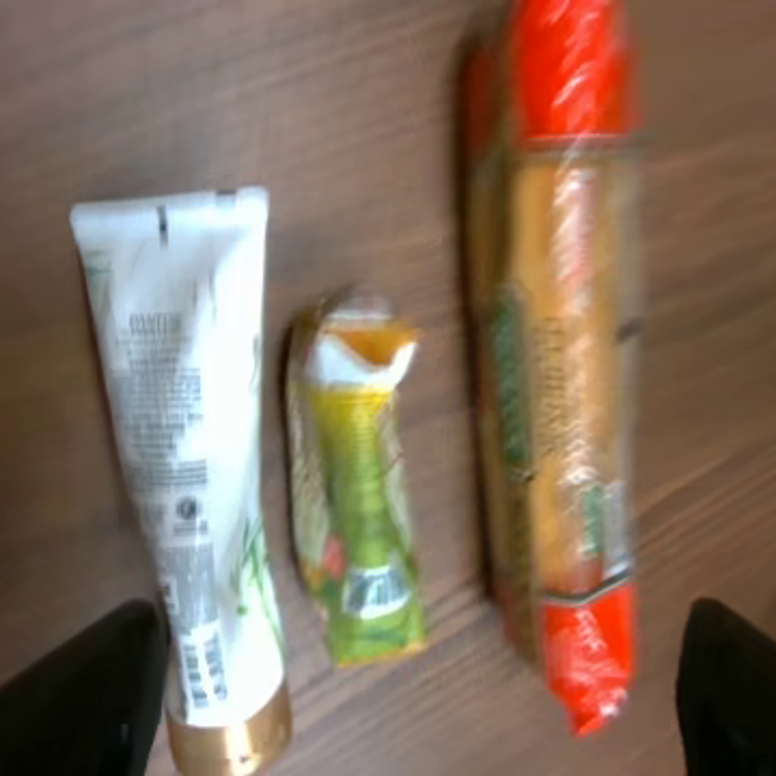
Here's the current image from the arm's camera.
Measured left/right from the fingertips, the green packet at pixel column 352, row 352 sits 20 mm to the left.
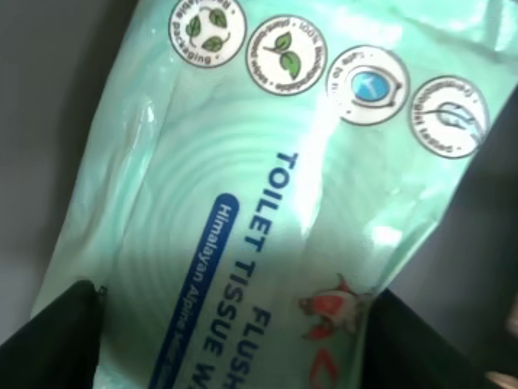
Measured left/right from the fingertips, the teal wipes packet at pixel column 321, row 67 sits 19 mm to the right.
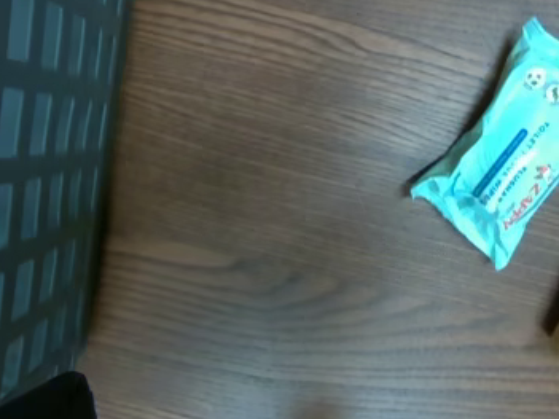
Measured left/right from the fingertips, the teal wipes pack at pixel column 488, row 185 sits 78 mm to the right.
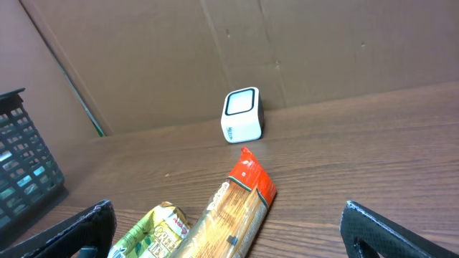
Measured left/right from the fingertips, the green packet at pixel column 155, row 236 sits 99 mm to the left.
